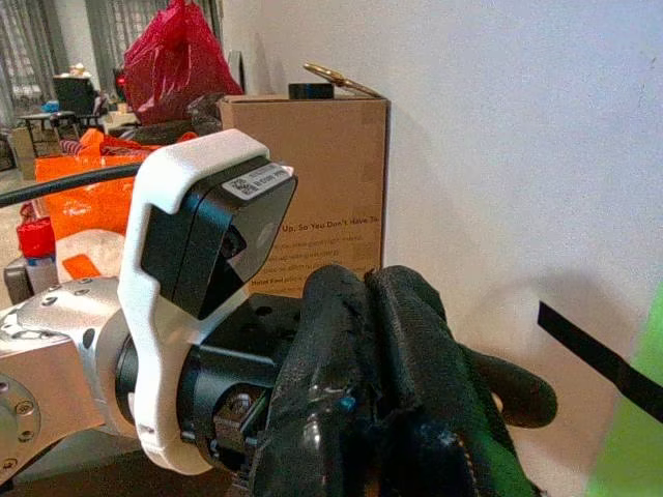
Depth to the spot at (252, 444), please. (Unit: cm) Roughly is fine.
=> 12 centimetres
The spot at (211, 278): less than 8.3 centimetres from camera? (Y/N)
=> N
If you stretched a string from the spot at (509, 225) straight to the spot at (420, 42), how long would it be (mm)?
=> 213 millimetres
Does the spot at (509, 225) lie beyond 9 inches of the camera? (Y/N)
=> Y
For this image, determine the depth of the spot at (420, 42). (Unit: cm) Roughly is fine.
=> 41 centimetres
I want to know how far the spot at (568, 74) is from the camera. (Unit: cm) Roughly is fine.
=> 25 centimetres
